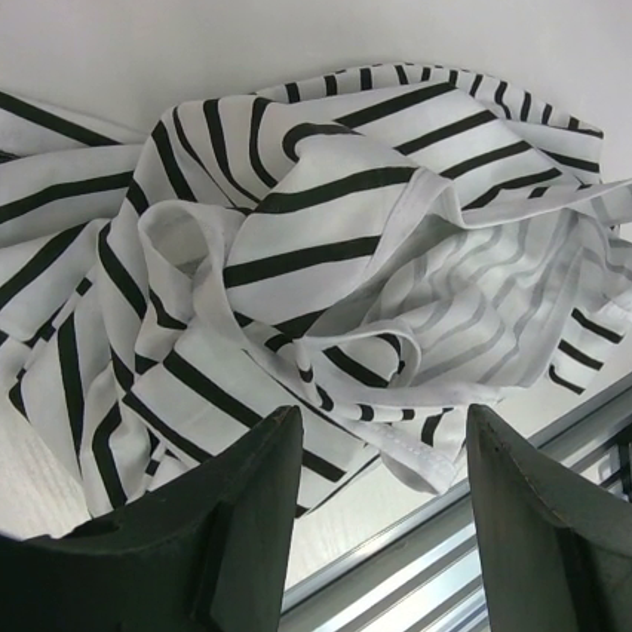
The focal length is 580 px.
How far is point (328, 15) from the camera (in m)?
0.252
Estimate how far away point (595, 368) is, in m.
0.331
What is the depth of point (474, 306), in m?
0.257
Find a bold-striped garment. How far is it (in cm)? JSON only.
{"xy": [376, 247], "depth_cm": 16.7}
